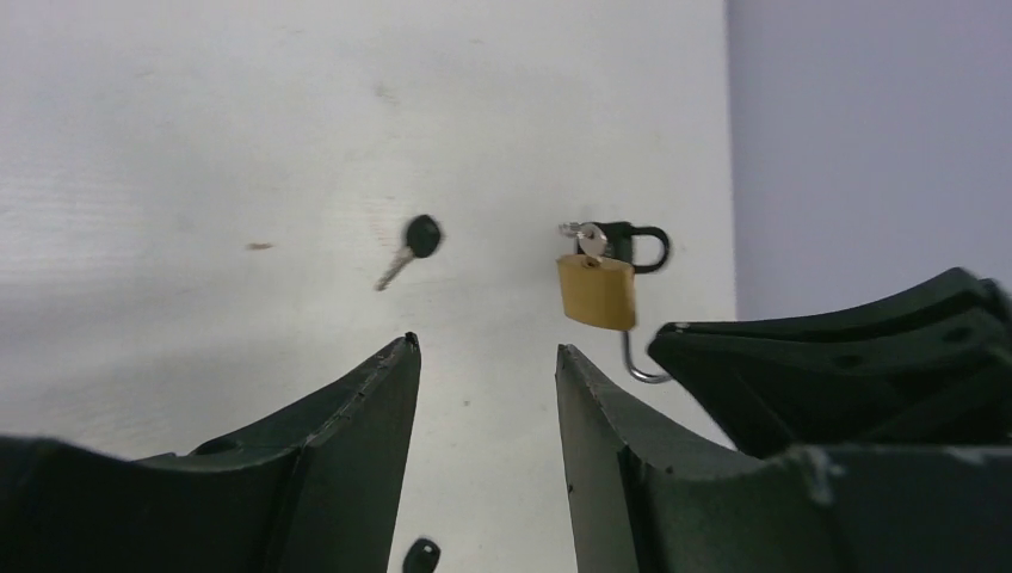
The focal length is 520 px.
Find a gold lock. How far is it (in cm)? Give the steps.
Pixel: (596, 279)
Endpoints: (561, 292), (634, 292)
Apparent size = 634 - 561 = 73 px
True size ≈ 3.3 cm
Distance from the camera = focal length × true size / apparent size = 520 × 3.3 / 73 = 23.5 cm
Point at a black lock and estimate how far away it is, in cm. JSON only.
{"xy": [623, 232], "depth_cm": 46.0}
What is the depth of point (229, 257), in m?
0.26
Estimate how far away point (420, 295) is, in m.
0.35
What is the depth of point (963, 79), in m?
0.63
